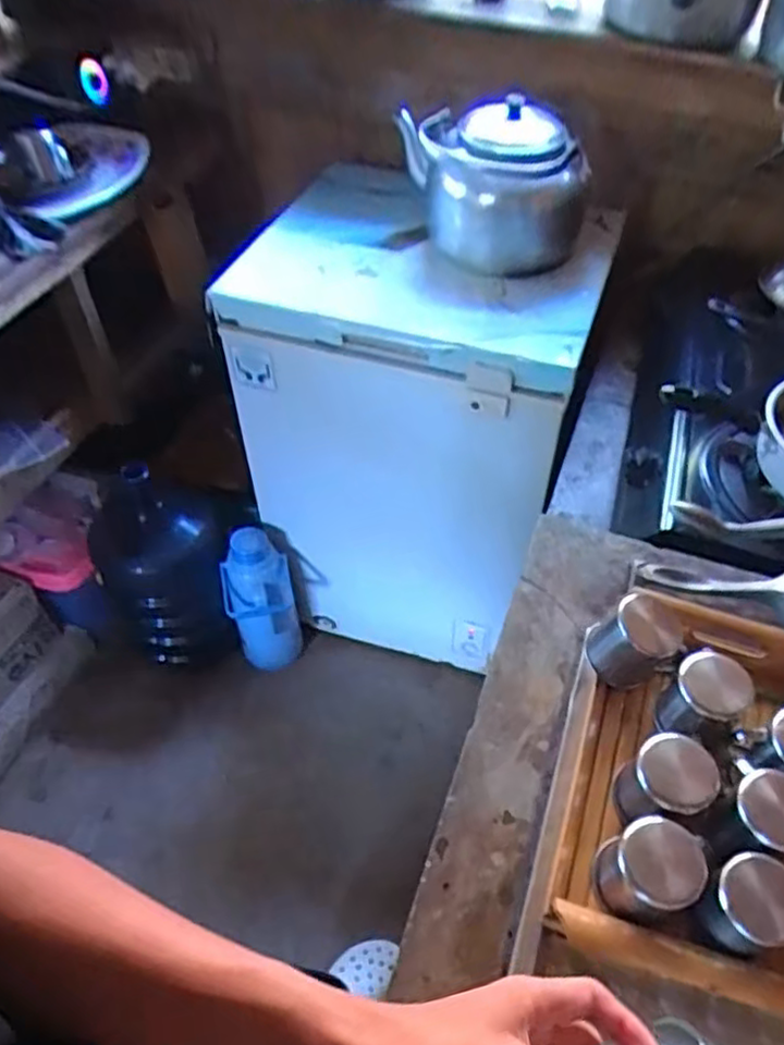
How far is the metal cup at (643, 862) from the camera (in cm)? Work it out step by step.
Endpoints: (592, 868), (708, 868)
Physical size ≈ 8.8 cm
Size in the image = 708 - 592 = 116 px
Focal length ≈ 730 px
Depth = focal length * physical size / size in the image = 730 * 8.8 / 116 = 55.4 cm
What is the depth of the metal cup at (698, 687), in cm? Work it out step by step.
Endpoints: (658, 700), (755, 700)
Physical size ≈ 8.4 cm
Size in the image = 755 - 658 = 97 px
Depth = focal length * physical size / size in the image = 730 * 8.4 / 97 = 63.2 cm
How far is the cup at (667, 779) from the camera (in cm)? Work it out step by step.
Endpoints: (615, 779), (721, 779)
Physical size ≈ 8.6 cm
Size in the image = 721 - 615 = 106 px
Depth = focal length * physical size / size in the image = 730 * 8.6 / 106 = 59.2 cm
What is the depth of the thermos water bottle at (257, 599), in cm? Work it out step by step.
Endpoints: (244, 527), (274, 671)
Physical size ≈ 31.6 cm
Size in the image = sqrt((274 - 244)^2 + (671 - 527)^2) = 147 px
Depth = focal length * physical size / size in the image = 730 * 31.6 / 147 = 156.9 cm
